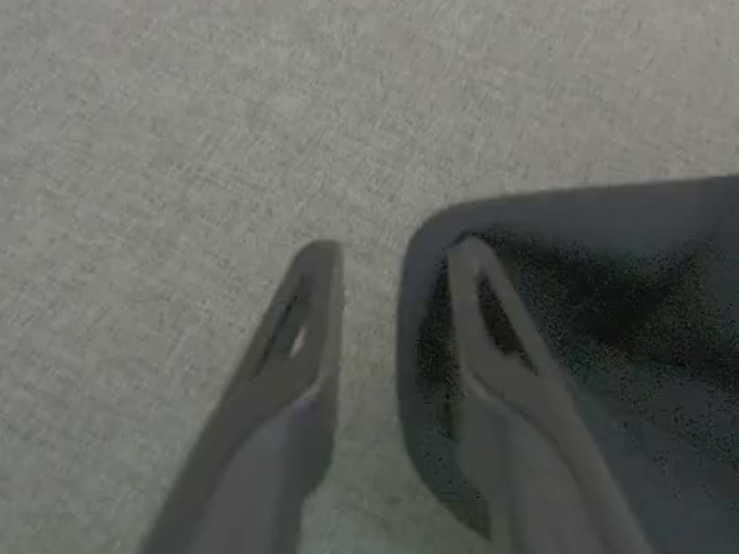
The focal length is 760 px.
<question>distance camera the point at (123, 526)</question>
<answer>5.5 inches</answer>
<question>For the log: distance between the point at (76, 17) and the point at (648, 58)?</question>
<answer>6.3 inches</answer>
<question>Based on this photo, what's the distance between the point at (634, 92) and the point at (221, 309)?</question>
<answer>5.1 inches</answer>
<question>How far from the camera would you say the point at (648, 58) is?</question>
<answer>8.6 inches</answer>
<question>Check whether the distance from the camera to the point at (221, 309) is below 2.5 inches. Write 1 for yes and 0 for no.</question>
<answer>0</answer>
